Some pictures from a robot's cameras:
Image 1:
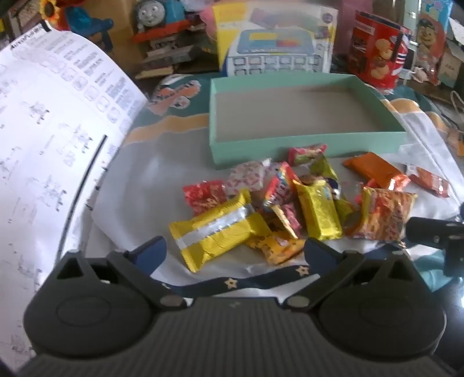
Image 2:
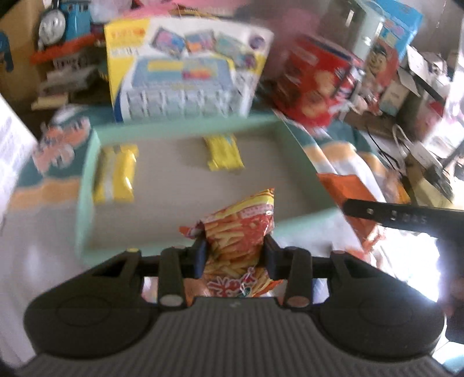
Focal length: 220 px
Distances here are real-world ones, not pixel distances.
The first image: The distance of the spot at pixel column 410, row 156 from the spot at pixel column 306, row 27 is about 39.8cm.
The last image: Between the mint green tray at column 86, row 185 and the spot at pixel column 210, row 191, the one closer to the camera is the mint green tray at column 86, row 185.
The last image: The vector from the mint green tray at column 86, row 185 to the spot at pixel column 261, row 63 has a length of 39.5cm.
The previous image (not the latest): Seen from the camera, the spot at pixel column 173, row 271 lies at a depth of 26.7cm.
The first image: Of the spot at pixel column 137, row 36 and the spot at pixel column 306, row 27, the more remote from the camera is the spot at pixel column 137, row 36.
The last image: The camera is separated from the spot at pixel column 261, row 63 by 39.2cm.
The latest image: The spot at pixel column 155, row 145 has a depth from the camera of 39.7cm.
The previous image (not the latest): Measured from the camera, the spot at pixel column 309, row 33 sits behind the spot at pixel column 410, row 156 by 7.9cm.
